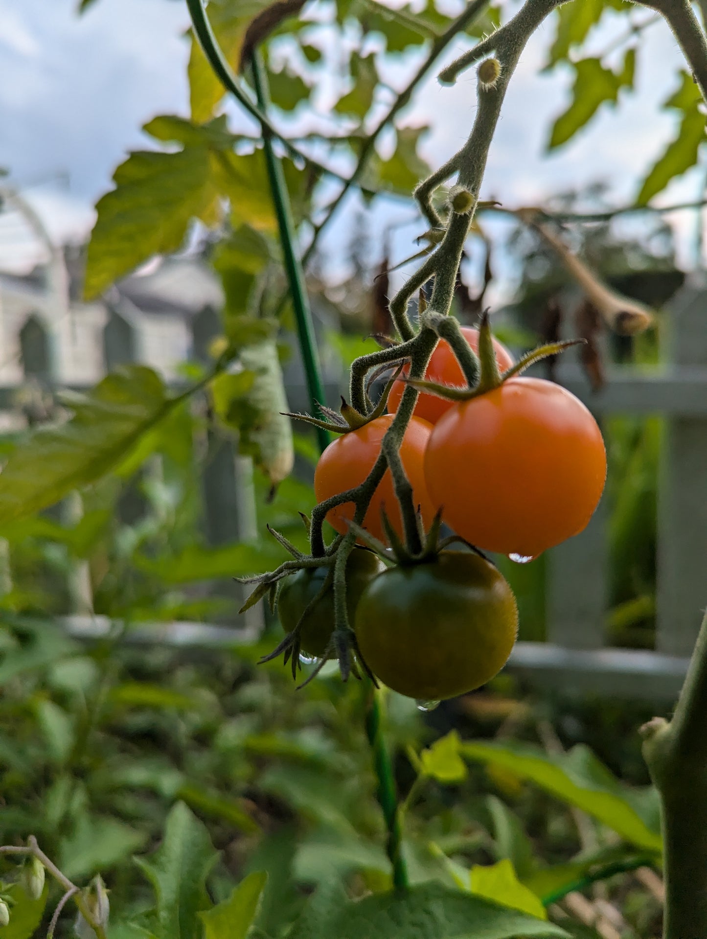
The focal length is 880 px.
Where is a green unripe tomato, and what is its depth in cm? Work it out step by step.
Location: (437, 625)
Endpoints: (359, 649), (513, 602)
Apparent size = √((513 − 359)² + (649 − 602)²) = 161 px
Real size ≈ 4.6 cm
Depth = focal length × real size ÷ apparent size = 880 × 4.6 ÷ 161 = 25.1 cm
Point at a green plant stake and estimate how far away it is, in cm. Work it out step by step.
Location: (290, 252)
Endpoints: (254, 52), (324, 446)
Apparent size = √((324 − 254)² + (446 − 52)²) = 400 px
Real size ≈ 18.8 cm
Depth = focal length × real size ÷ apparent size = 880 × 18.8 ÷ 400 = 41.4 cm
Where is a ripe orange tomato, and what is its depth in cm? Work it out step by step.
Location: (516, 468)
Endpoints: (432, 498), (601, 436)
Apparent size = √((601 − 432)² + (498 − 436)²) = 180 px
Real size ≈ 5.1 cm
Depth = focal length × real size ÷ apparent size = 880 × 5.1 ÷ 180 = 24.9 cm
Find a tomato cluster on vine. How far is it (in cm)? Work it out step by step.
Location: (465, 484)
Endpoints: (347, 672), (535, 354)
Apparent size = √((535 − 347)² + (672 − 354)²) = 369 px
Real size ≈ 10.6 cm
Depth = focal length × real size ÷ apparent size = 880 × 10.6 ÷ 369 = 25.3 cm
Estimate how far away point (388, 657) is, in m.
0.252
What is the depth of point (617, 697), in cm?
130.0
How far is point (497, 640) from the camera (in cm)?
25.9
